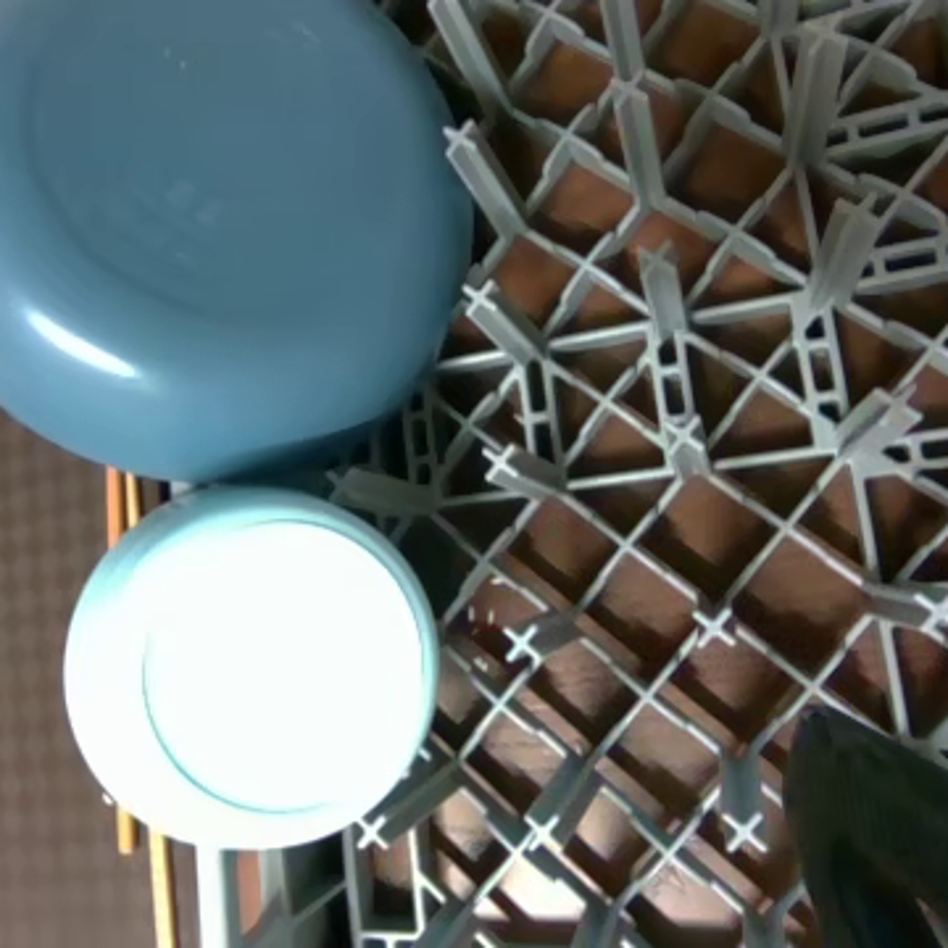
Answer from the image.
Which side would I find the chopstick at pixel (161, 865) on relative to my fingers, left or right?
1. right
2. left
2. left
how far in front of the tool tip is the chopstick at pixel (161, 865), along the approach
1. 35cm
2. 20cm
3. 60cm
2. 20cm
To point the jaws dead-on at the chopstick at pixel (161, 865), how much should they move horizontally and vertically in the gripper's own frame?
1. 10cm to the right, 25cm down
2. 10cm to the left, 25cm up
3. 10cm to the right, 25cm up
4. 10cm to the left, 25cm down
4. 10cm to the left, 25cm down
